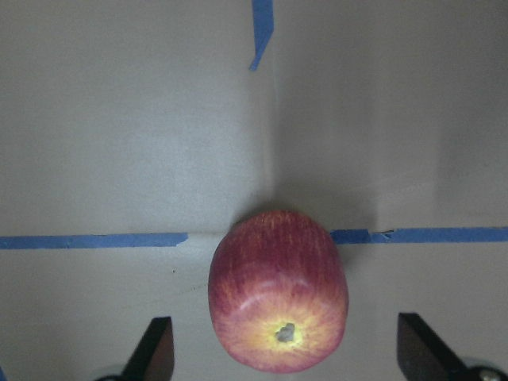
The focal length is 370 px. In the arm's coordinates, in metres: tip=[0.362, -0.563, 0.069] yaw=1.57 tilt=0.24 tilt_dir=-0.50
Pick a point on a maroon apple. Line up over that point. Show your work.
Maroon apple: pixel (278, 287)
Where the gripper would land: (283, 309)
Error right in the image ≈ -0.003 m
Error up in the image ≈ 0.009 m
Image right, in the arm's axes = (cos(yaw), sin(yaw)) = (cos(1.57), sin(1.57)) = (0.001, 1.000)
Image up, in the arm's axes = (-sin(yaw), cos(yaw)) = (-1.000, 0.001)
Move = error right * image right + error up * image up = -0.003 * (0.001, 1.000) + 0.009 * (-1.000, 0.001) = (-0.009, -0.003) m
Goal = tip + move = (0.362, -0.563) + (-0.009, -0.003) = (0.353, -0.566) m
Distance to move = sqrt((-0.009)^2 + (-0.003)^2) = 0.009 m
Already lined up (within 0.02 m)? 0.009 < 0.02, so yes
